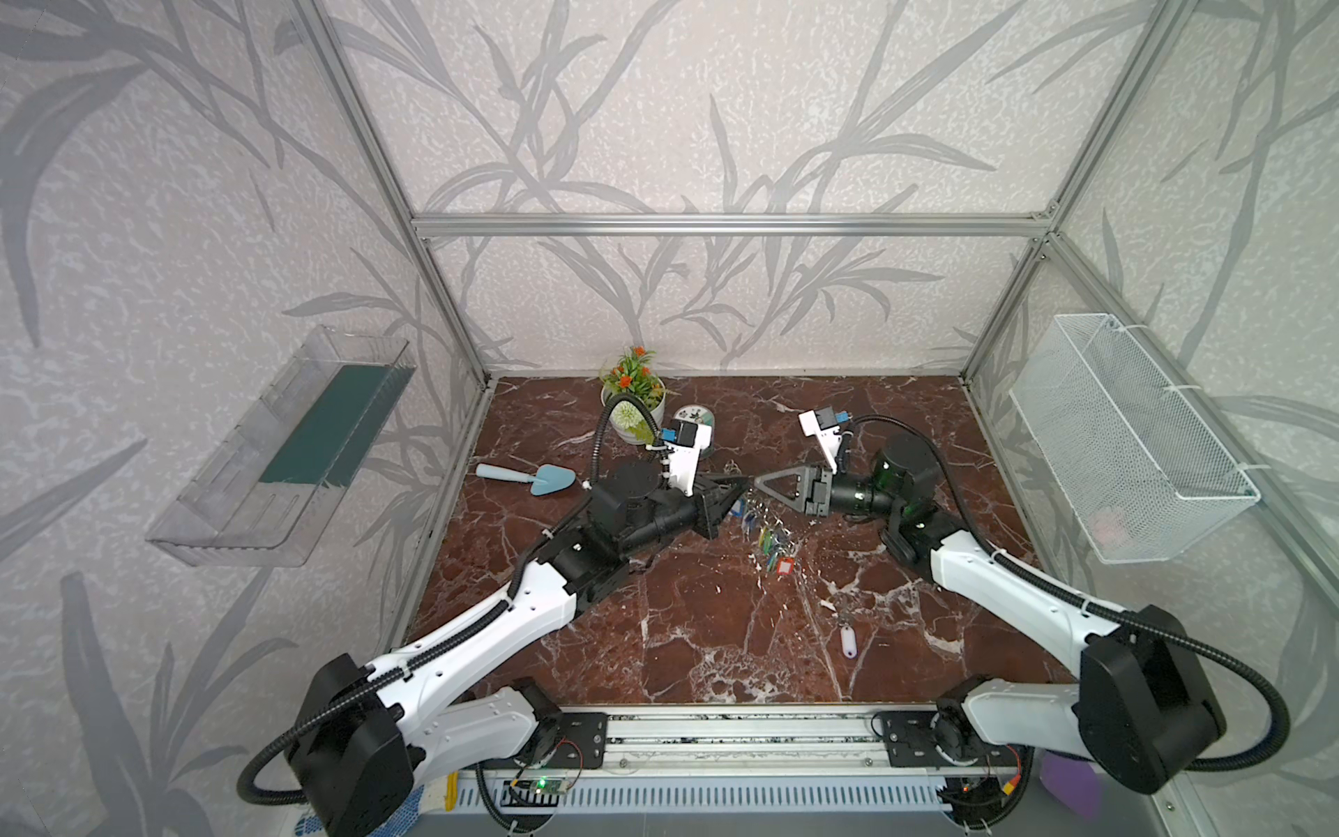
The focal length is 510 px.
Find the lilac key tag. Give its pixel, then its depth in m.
(849, 640), 0.849 m
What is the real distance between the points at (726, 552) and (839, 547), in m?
0.212
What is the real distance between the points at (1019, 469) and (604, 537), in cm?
95.7
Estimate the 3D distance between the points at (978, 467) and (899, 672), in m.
0.476
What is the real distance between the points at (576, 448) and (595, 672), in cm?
45.6
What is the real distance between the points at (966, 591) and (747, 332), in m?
0.767
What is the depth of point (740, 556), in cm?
94.7
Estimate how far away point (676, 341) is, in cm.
121.5
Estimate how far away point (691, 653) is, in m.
0.835
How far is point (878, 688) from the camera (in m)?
0.804
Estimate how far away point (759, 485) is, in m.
0.711
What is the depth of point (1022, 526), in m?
0.993
